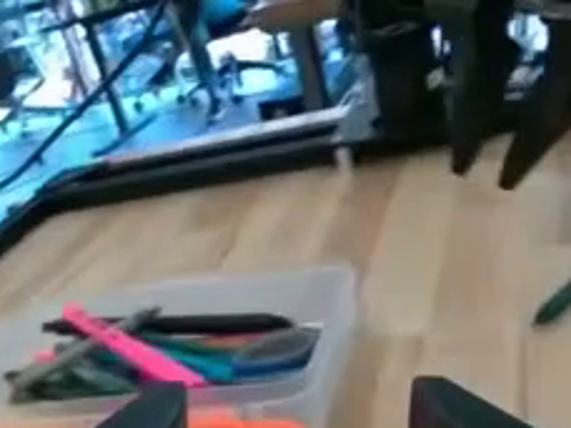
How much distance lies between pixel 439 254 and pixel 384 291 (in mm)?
49

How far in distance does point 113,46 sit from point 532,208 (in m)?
3.87

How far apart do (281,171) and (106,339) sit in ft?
1.13

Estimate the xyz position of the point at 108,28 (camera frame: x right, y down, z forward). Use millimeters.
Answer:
(-897, -930, 4128)

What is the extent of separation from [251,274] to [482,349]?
0.18 metres

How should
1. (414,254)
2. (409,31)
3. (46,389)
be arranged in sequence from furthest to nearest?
(409,31) → (414,254) → (46,389)

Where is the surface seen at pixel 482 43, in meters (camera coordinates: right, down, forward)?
(0.087, -0.076, 0.378)

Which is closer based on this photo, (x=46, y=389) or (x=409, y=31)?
(x=46, y=389)

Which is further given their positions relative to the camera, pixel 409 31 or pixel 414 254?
pixel 409 31

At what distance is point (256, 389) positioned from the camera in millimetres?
325

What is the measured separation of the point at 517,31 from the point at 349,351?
182 mm

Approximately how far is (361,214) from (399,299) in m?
0.14

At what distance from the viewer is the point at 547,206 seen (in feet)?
1.70

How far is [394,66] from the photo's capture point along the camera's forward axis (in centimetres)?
66.6

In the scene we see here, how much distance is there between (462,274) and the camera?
0.46 meters

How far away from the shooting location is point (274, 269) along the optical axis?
53.5cm

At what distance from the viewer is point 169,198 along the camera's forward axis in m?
0.75

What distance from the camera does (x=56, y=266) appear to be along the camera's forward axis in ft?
2.15

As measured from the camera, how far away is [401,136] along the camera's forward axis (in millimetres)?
677

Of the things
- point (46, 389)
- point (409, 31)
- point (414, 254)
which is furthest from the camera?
point (409, 31)

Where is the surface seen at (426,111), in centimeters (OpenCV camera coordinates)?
(11.3, -8.2, 67.4)

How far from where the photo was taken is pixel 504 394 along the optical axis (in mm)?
347
